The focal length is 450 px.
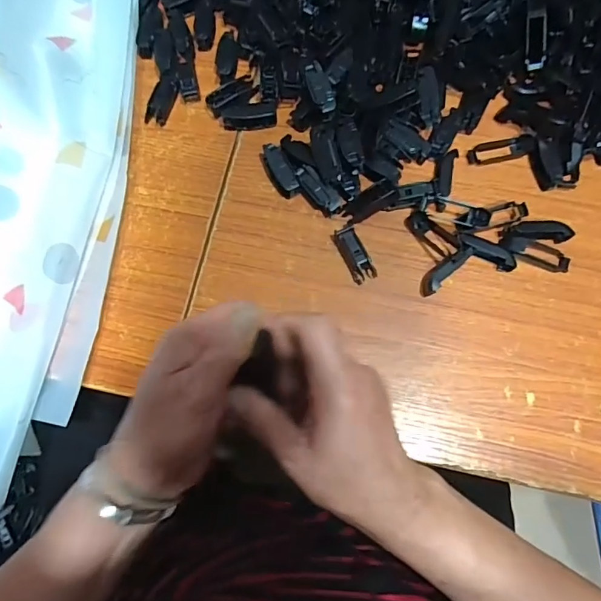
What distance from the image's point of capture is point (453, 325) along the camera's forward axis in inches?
14.34

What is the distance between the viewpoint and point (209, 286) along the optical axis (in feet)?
1.226

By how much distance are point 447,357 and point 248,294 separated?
0.169 m

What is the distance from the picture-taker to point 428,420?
1.129 feet

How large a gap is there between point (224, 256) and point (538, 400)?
10.82 inches

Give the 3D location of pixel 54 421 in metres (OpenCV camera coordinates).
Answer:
(-0.198, 0.098, 0.360)

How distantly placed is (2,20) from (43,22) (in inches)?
2.35

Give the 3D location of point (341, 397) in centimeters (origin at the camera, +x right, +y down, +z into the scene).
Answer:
(2.2, 5.3, 24.6)

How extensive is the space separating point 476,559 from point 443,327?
0.561ft

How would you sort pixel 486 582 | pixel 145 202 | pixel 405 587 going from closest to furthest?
pixel 486 582 → pixel 405 587 → pixel 145 202

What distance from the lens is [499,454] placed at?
1.100 feet

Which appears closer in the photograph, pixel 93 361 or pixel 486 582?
pixel 486 582

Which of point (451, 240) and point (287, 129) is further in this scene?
point (287, 129)

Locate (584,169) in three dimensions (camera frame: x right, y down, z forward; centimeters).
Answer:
(25.0, -11.5, 39.4)

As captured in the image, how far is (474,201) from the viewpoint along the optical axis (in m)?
0.394

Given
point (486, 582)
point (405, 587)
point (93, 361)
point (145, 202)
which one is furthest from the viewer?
point (145, 202)

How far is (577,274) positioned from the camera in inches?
14.54

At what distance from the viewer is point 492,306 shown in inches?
14.41

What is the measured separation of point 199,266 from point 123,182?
4.24 inches

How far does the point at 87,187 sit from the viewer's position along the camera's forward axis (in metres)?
0.378

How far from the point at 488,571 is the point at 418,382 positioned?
138mm

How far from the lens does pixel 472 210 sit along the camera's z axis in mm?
368

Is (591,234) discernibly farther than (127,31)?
No
